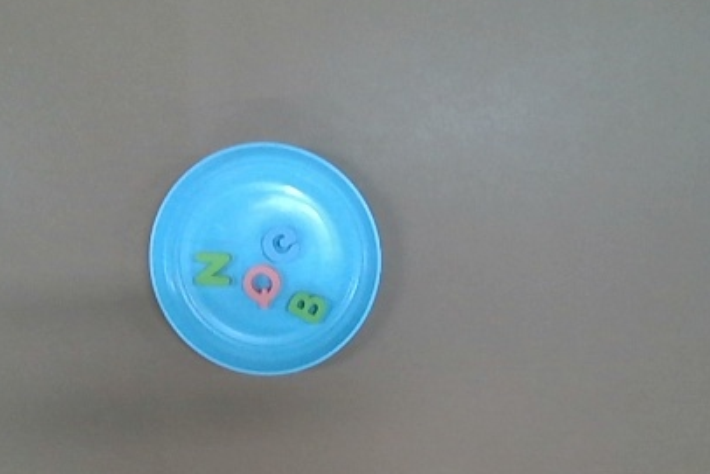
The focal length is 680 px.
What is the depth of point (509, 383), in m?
0.62
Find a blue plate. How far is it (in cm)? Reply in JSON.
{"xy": [266, 240], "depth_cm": 59.4}
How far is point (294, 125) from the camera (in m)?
0.58
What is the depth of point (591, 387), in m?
0.62
